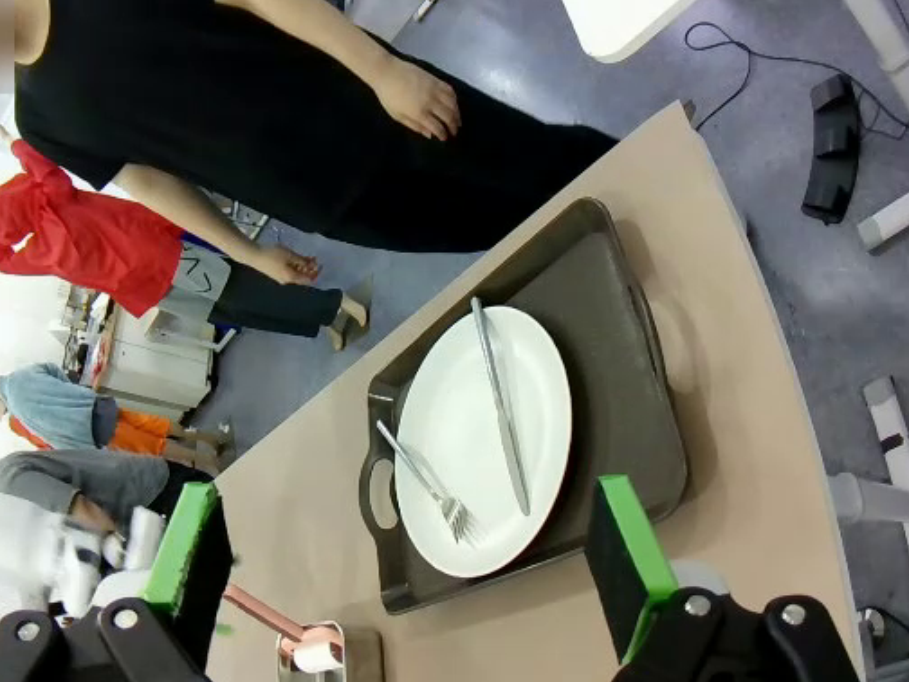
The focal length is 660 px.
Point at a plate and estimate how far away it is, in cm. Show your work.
Pixel: (448, 423)
Opposite edges: (475, 575), (492, 307)
Apparent span = sqrt((492 - 475)^2 + (575 - 307)^2) = 269 px
Real span ≈ 25.5 cm
Depth = focal length * real span / apparent span = 660 * 25.5 / 269 = 62.6 cm
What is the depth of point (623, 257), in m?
0.512
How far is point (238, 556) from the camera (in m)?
1.101
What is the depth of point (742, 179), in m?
1.416
